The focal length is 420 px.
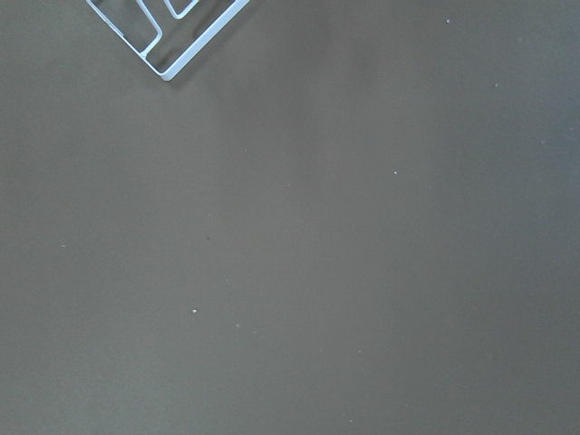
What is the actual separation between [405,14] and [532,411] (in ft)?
1.121

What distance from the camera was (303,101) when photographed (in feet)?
1.152

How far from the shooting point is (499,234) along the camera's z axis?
0.343m

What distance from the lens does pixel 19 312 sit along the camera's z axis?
0.359 meters

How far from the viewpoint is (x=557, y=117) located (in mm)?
343

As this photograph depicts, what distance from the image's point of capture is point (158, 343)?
0.353 meters

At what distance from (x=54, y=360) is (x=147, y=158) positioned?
0.189 metres

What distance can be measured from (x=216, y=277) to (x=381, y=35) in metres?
0.244

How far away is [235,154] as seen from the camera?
0.353 meters

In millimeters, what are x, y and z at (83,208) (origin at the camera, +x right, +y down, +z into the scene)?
(-175, -9, 358)

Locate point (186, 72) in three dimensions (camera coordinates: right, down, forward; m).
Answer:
(-0.088, -0.125, 0.355)

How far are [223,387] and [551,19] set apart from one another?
40.7 centimetres

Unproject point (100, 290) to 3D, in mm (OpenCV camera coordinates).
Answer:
(-161, 60, 356)

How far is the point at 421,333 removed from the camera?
34.4 cm

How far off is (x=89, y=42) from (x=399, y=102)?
268 mm

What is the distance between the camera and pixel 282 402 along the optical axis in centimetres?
34.8

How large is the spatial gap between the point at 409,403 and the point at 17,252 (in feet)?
1.157

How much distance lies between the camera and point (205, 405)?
351 mm
